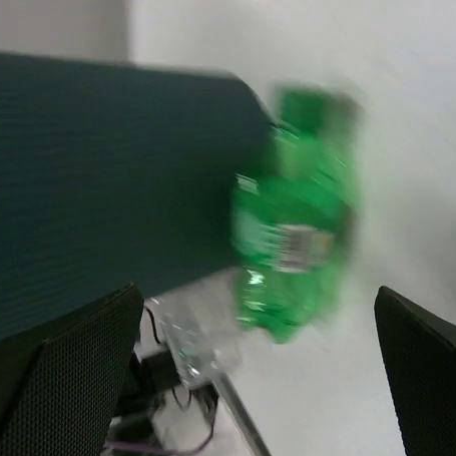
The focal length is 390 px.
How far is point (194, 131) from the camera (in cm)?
25.3
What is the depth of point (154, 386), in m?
0.550
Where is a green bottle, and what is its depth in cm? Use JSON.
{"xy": [291, 210], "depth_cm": 21.9}
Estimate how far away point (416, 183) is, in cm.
19.7
